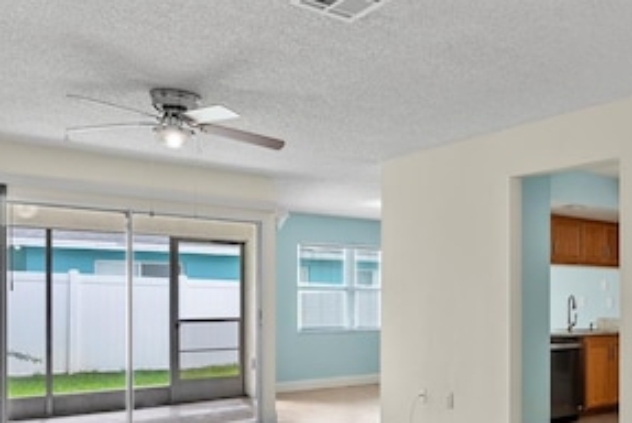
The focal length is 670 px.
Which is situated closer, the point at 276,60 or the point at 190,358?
the point at 276,60

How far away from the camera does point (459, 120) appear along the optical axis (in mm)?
4879

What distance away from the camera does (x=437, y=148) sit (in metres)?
5.75

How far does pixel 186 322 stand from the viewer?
26.9ft

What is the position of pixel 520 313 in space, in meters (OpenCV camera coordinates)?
(1.58, 0.79, 4.92)

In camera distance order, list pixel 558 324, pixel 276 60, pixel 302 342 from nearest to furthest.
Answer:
pixel 276 60, pixel 558 324, pixel 302 342

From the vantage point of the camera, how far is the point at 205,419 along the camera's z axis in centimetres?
749

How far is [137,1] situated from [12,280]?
12.3 feet

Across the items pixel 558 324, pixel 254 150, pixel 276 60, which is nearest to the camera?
pixel 276 60

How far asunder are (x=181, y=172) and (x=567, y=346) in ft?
13.9

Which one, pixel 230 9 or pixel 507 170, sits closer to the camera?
pixel 230 9

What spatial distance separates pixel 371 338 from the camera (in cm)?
1038

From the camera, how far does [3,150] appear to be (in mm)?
6288

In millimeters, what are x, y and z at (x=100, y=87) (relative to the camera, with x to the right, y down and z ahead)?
(-1261, -724, 4581)

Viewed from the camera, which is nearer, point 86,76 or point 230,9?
point 230,9

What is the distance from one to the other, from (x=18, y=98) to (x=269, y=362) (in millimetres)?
3554

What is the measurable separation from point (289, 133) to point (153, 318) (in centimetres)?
328

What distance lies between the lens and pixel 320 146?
5895 mm

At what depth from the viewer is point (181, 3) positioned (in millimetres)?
3265

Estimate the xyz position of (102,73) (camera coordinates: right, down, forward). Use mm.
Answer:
(-1171, -756, 4311)

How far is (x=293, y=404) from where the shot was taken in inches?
336

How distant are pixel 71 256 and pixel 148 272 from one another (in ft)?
3.16

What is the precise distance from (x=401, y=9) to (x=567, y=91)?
4.99 ft
